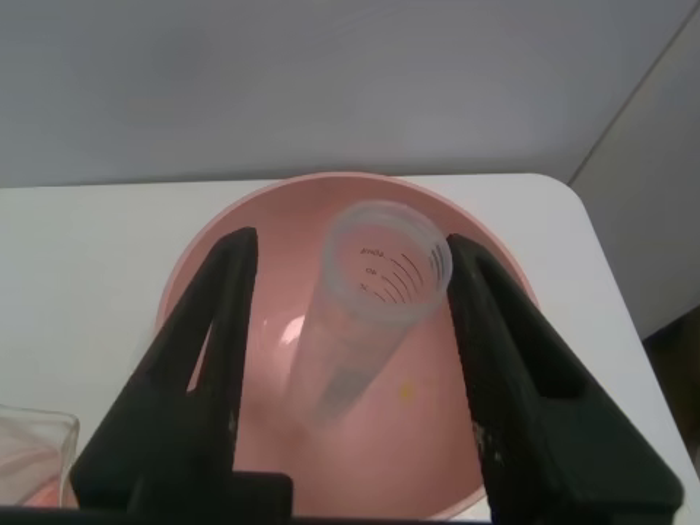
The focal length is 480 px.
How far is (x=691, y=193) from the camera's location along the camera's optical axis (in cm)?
42.0

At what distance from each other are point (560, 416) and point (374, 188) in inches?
6.39

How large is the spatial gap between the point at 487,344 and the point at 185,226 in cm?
24.0

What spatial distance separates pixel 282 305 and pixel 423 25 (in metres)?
0.16

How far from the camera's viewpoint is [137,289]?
264 mm

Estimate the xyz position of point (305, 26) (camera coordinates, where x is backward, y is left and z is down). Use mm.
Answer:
(-229, 22, -114)

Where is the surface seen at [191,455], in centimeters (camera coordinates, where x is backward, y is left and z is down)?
(-6.6, 2.3, 2.8)

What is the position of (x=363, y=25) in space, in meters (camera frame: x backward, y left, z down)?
(-0.232, -0.006, -0.115)

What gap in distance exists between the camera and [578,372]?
0.08 meters

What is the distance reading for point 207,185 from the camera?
306mm

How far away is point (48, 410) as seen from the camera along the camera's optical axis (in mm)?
224

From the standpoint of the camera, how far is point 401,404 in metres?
0.23

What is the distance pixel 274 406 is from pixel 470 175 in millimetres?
201

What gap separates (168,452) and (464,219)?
0.565ft

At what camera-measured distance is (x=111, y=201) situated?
293 mm

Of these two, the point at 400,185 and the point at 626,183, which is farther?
the point at 626,183

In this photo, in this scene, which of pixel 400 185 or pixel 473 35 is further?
pixel 473 35

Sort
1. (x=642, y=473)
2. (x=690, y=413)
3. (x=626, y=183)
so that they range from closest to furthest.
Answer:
(x=642, y=473) < (x=626, y=183) < (x=690, y=413)

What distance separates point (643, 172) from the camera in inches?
14.77

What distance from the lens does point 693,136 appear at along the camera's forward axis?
34.7 cm

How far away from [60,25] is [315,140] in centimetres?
14.5

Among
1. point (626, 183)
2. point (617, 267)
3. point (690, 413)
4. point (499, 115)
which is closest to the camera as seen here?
point (499, 115)

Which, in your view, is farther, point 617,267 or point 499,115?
point 617,267
